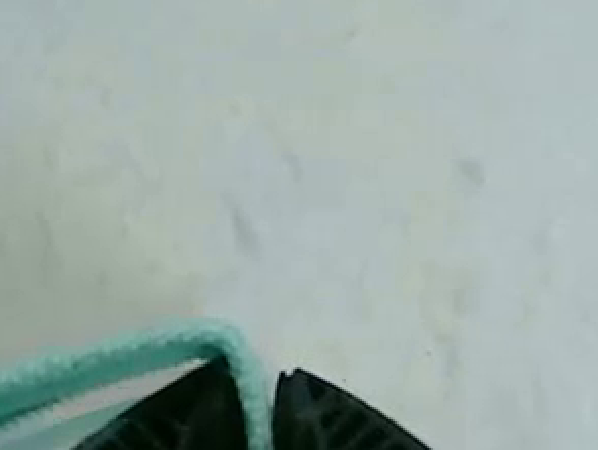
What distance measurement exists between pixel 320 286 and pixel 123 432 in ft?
0.678

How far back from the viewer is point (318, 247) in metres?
0.323

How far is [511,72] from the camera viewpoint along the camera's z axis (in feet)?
1.093

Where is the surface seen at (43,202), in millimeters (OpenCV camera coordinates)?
(-90, -8, 326)

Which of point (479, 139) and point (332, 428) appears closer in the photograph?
point (332, 428)

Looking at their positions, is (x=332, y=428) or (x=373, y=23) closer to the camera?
(x=332, y=428)

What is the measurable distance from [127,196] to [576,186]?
0.160m

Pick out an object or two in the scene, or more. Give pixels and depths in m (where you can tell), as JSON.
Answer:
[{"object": "plain white table", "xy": [546, 74], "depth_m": 0.333}, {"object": "mint pouch", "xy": [39, 389]}]

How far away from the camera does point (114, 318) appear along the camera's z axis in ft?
1.047

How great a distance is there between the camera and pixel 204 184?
1.072ft

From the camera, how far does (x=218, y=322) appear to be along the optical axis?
0.319 metres

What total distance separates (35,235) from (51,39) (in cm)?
7.2

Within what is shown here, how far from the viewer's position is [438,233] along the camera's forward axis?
12.77 inches

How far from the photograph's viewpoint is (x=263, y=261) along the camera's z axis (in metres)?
0.322

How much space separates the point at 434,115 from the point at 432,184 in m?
0.025

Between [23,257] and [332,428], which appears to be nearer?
[332,428]

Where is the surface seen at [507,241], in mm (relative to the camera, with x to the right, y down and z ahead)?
(74, 6, 324)

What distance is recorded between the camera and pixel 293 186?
32.7 centimetres
